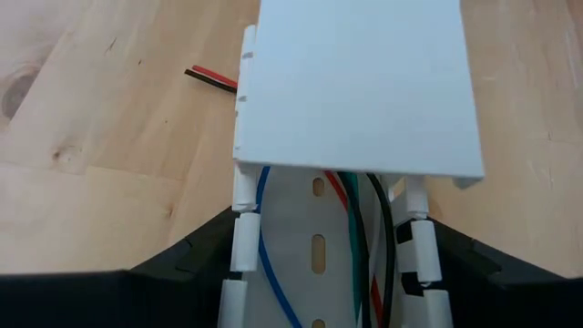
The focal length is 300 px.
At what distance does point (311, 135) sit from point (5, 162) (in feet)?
0.444

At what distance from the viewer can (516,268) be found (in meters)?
0.061

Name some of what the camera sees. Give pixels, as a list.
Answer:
- cables (353,239)

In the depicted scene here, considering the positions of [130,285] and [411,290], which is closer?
[130,285]

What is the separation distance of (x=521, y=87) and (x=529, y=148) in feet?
0.102

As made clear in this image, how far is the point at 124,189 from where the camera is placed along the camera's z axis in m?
0.120

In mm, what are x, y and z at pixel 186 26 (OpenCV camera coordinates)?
(-56, -73, 152)

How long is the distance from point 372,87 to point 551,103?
103 mm

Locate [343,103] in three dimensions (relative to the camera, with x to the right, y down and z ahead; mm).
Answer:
(13, -17, 77)

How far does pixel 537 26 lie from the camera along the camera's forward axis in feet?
0.473

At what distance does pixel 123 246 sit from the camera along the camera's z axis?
0.111 meters

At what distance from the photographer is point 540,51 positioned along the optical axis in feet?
0.451

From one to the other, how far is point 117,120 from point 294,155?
0.332 ft

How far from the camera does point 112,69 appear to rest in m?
0.143

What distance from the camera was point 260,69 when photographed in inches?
3.15

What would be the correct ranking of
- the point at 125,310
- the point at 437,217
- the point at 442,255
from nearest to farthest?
the point at 125,310 → the point at 442,255 → the point at 437,217

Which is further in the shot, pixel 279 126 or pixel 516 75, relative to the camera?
pixel 516 75

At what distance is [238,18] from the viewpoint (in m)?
0.153
